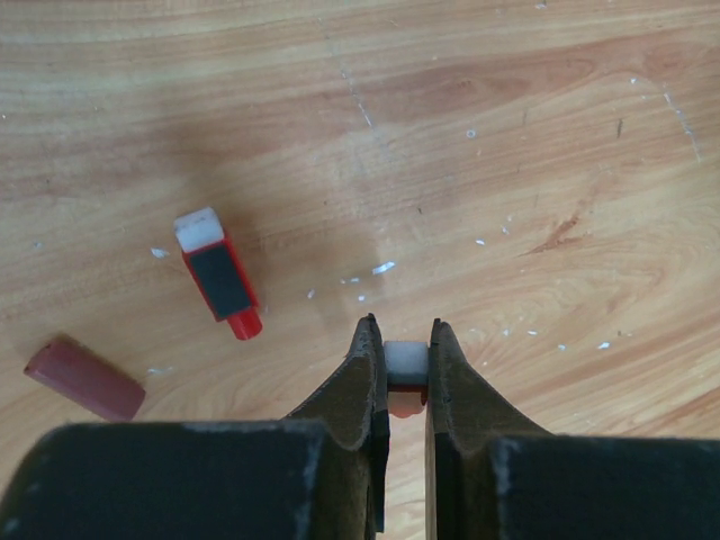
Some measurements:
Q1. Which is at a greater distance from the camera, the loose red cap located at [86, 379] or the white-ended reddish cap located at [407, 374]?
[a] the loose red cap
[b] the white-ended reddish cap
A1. [a] the loose red cap

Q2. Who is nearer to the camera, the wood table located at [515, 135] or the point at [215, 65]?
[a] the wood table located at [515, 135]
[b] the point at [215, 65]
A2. [b] the point at [215, 65]

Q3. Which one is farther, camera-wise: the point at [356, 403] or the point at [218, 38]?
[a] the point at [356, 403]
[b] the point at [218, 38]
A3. [b] the point at [218, 38]

